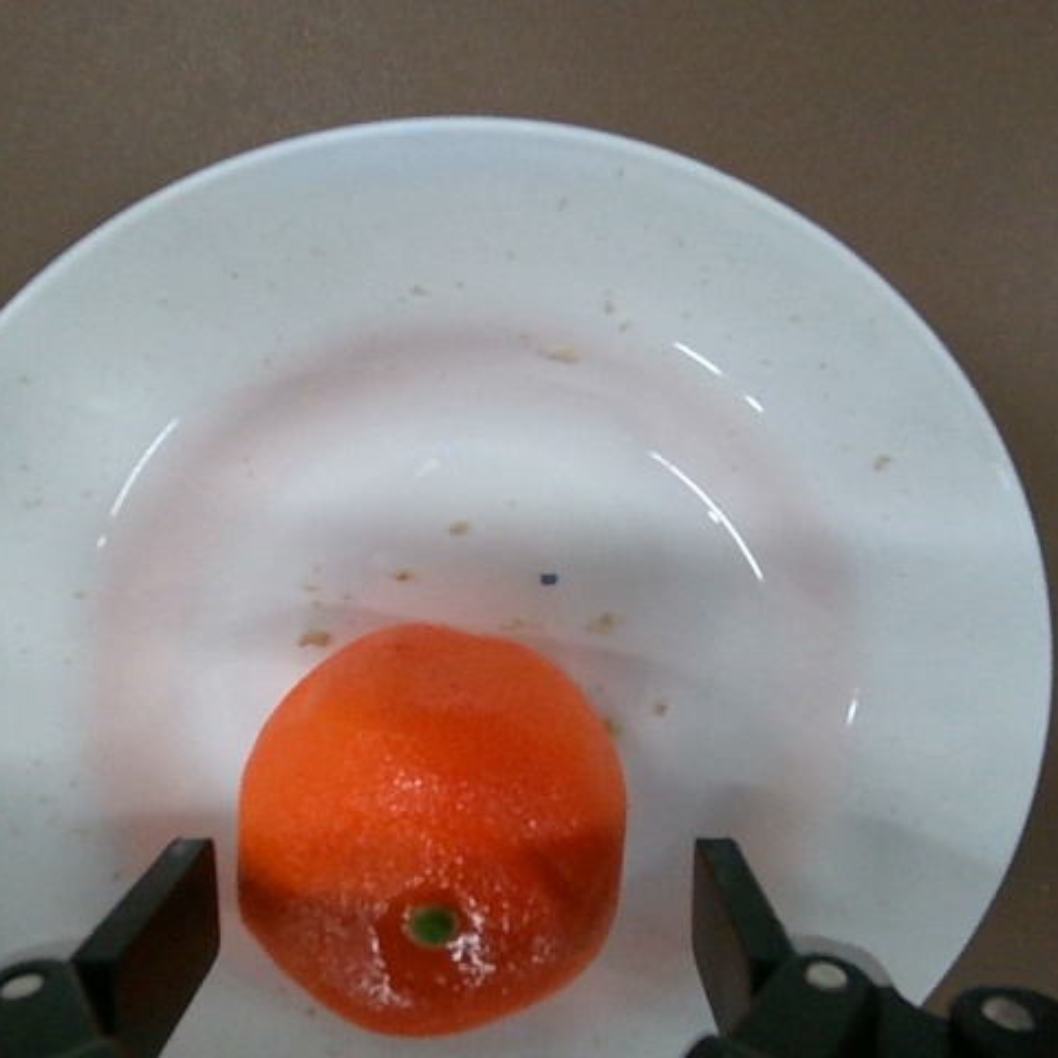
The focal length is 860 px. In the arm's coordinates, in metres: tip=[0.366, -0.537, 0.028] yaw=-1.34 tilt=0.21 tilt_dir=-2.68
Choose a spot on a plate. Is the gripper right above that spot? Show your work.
Plate: at (525, 380)
Spot straight below the gripper: (456, 861)
Gap right in the picture ~ 0.017 m
Gap up in the picture ~ 0.089 m
Picture right, in the arm's axes = (cos(yaw), sin(yaw)) = (cos(-1.34), sin(-1.34)) = (0.229, -0.973)
Picture up, in the arm's axes = (-sin(yaw), cos(yaw)) = (0.973, 0.229)
Move = gap right * picture right + gap up * picture up = 0.017 * (0.229, -0.973) + 0.089 * (0.973, 0.229) = (0.090, 0.004) m
Target = tip + move = (0.366, -0.537) + (0.090, 0.004) = (0.456, -0.533) m
Length of the move = sqrt(0.090**2 + 0.004**2) = 0.090 m
Lined up (within 0.02 m)? 0.090 >= 0.02, so no
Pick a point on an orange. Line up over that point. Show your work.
Orange: at (430, 814)
Spot straight below the gripper: (456, 861)
Gap right in the picture ~ -0.003 m
Gap up in the picture ~ 0.028 m
Picture right, in the arm's axes = (cos(yaw), sin(yaw)) = (cos(-1.34), sin(-1.34)) = (0.229, -0.973)
Picture up, in the arm's axes = (-sin(yaw), cos(yaw)) = (0.973, 0.229)
Move = gap right * picture right + gap up * picture up = -0.003 * (0.229, -0.973) + 0.028 * (0.973, 0.229) = (0.027, 0.009) m
Target = tip + move = (0.366, -0.537) + (0.027, 0.009) = (0.393, -0.528) m
Length of the move = sqrt(0.027**2 + 0.009**2) = 0.028 m
Lined up before the move (within 0.02 m)? 0.028 >= 0.02, so no
